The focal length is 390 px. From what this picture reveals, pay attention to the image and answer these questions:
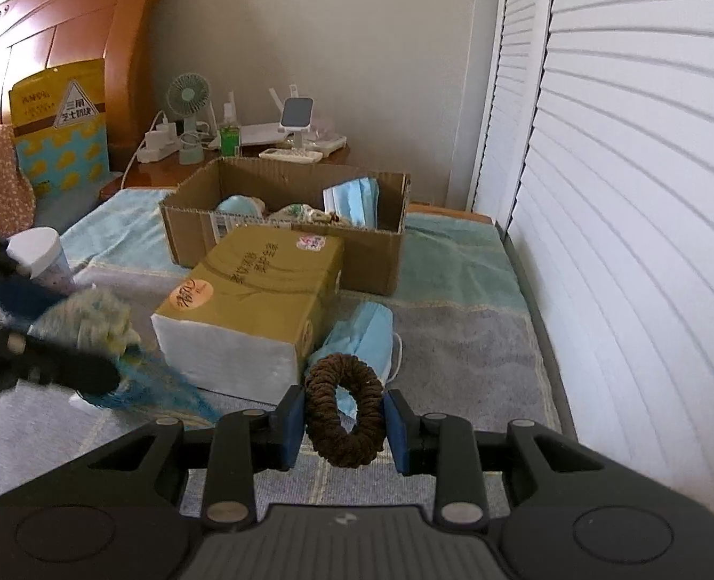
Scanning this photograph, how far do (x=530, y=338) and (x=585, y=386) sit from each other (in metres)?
0.072

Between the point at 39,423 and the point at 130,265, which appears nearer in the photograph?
the point at 39,423

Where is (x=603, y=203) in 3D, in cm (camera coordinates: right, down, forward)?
(18.5, -6.6, 25.1)

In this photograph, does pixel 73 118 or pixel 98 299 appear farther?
pixel 73 118

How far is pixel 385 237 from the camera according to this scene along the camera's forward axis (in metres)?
0.312

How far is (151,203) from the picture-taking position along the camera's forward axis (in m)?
0.497

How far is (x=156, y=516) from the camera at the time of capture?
4.9cm

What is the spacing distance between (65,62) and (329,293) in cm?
112.6

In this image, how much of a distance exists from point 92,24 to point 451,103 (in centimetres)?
99.7

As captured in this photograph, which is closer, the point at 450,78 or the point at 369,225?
the point at 369,225

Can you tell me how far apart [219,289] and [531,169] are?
37.5 centimetres

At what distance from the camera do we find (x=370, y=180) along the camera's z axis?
41.1 cm

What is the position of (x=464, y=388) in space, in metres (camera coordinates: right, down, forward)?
(0.073, 0.066, 0.256)

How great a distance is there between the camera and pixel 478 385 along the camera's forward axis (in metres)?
0.259

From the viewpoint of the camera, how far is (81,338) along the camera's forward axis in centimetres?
11.8

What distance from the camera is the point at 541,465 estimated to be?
6.7 cm

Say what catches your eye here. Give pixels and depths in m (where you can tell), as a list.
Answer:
- brown scrunchie (341, 415)
- open cardboard box (370, 258): 0.326 m
- loose blue face mask (368, 335): 0.253 m
- patterned blue-green cloth (88, 324): 0.123 m
- gold tissue pack (253, 308): 0.228 m
- bed (466, 335): 0.300 m

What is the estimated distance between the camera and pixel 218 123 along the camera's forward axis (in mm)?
973
